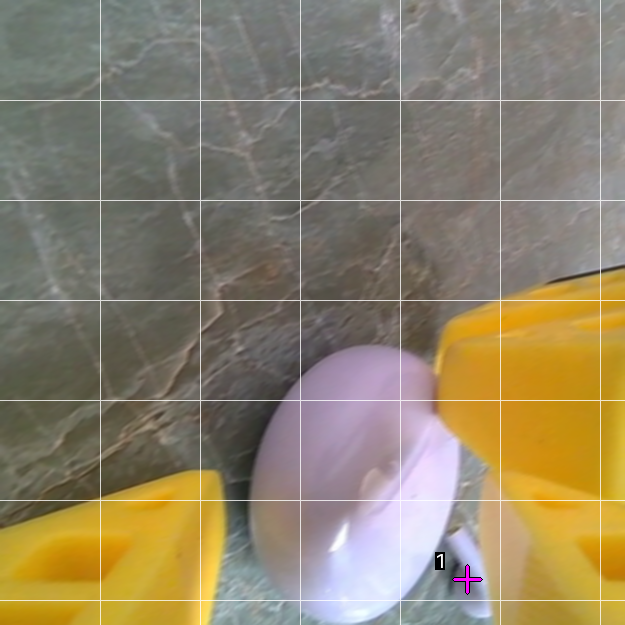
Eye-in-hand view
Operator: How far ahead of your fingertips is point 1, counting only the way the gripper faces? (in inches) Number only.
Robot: 1.6
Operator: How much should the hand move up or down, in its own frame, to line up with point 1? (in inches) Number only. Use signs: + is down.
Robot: +2.8
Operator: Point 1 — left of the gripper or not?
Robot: No.
